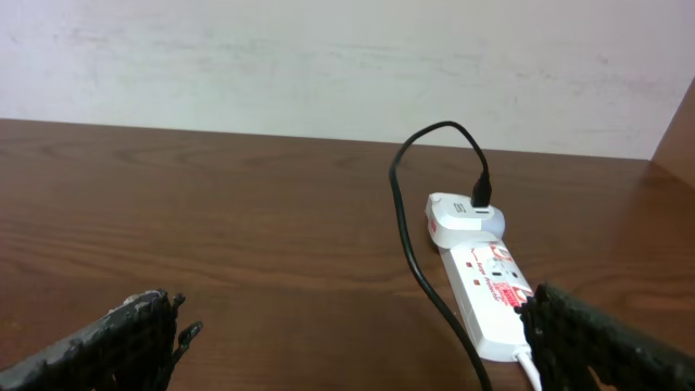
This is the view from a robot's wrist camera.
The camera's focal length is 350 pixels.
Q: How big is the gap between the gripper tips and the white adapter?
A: Approximately 25.4 centimeters
